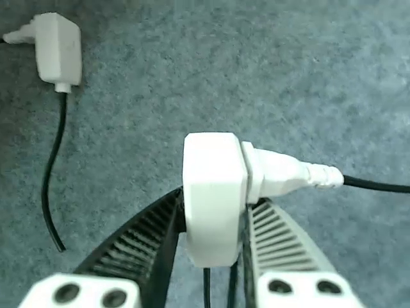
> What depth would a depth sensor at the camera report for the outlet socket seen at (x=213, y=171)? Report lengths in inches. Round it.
4
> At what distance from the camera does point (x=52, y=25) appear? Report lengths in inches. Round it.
8
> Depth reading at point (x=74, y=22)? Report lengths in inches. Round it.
10
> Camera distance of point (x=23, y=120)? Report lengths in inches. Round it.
10
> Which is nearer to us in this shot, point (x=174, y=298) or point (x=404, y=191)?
point (x=404, y=191)
